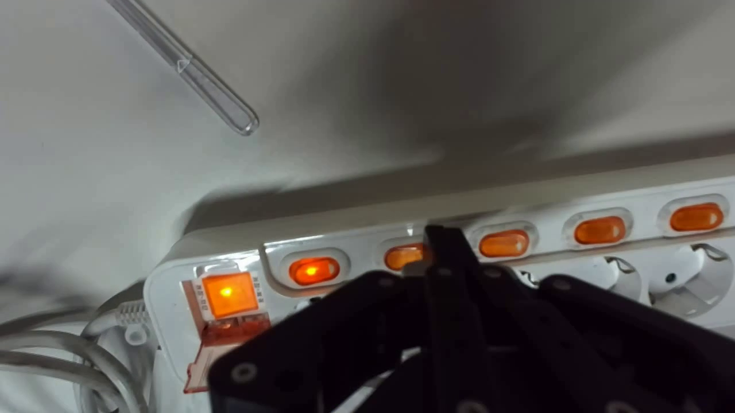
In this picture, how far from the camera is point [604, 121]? 208 millimetres
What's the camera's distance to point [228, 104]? 194 millimetres
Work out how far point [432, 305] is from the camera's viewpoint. 103 millimetres
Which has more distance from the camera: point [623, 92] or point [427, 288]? Point [623, 92]
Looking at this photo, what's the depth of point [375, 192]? 214 millimetres
